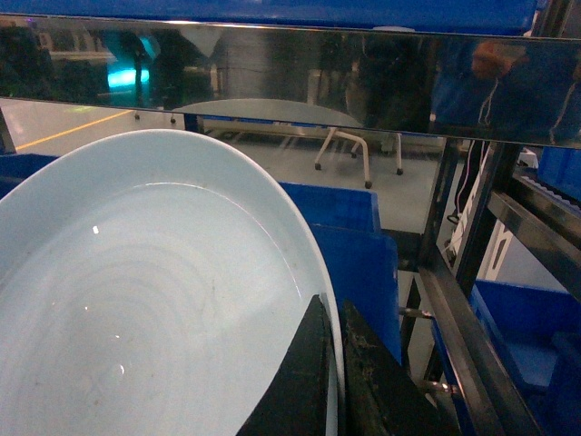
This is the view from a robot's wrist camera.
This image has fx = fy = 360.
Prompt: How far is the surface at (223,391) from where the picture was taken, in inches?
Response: Maybe 4.2 inches.

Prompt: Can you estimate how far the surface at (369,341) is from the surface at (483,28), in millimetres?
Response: Around 183 millimetres.

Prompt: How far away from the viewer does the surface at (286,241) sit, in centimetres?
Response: 10.7 centimetres or so.

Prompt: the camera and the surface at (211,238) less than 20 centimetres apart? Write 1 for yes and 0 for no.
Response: 1

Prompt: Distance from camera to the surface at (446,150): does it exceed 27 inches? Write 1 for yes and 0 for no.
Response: 1

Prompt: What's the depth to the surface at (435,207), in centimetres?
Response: I'd estimate 94.4 centimetres.

